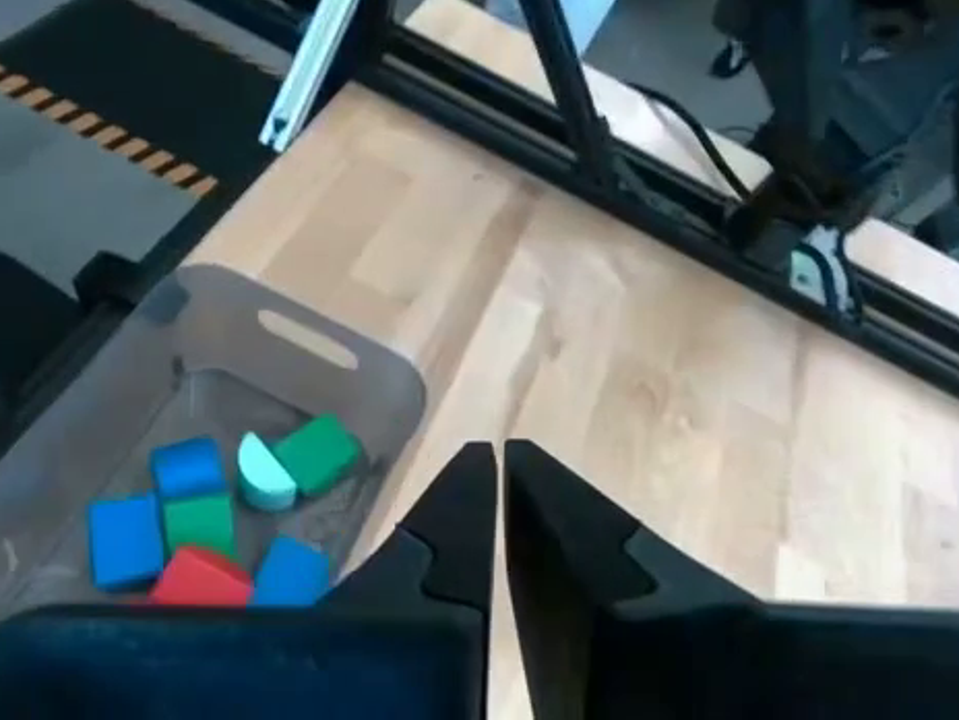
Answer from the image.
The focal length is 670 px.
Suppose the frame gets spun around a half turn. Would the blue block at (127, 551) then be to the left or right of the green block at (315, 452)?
right
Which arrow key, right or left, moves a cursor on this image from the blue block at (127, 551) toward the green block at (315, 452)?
right
